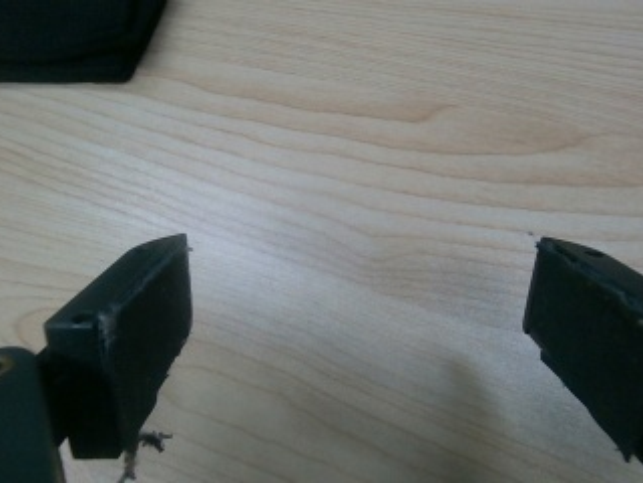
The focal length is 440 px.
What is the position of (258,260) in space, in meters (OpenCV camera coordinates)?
(-0.021, 0.006, 0.141)

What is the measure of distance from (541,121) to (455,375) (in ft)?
0.343

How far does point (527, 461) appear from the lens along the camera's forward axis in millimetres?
107

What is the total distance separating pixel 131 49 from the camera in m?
0.190

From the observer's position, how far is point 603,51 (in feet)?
0.602

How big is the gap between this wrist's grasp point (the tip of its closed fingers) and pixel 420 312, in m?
0.031

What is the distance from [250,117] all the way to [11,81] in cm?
11.9

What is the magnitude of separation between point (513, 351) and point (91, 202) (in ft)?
0.488

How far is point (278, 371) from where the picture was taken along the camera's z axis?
0.122 meters

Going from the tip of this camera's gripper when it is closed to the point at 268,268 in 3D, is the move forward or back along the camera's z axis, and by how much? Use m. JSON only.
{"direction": "forward", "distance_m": 0.027}

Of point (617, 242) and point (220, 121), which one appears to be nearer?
point (617, 242)

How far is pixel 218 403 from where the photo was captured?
0.119 meters

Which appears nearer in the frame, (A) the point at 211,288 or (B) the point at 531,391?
(B) the point at 531,391

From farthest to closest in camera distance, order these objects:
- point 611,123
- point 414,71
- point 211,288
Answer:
point 414,71
point 611,123
point 211,288

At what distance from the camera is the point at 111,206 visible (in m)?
0.156

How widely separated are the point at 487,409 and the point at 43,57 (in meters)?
0.221

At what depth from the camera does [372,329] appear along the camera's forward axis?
0.127 metres

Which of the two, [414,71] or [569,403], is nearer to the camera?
[569,403]

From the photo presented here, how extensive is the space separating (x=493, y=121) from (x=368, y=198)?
0.196 feet

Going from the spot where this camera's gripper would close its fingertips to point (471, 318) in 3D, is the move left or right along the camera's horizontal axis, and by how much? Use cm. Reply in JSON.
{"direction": "right", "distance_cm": 3.6}

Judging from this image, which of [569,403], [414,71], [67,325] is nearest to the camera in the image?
[67,325]

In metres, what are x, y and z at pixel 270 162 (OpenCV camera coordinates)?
(-0.019, -0.030, 0.163)

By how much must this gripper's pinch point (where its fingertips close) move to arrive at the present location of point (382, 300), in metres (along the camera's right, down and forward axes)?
(0.011, 0.011, 0.019)

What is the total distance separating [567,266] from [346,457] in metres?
0.070

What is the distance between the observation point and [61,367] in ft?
0.208

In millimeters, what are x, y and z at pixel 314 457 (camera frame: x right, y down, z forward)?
(-2, 55, 110)

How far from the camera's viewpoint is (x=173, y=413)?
118 millimetres
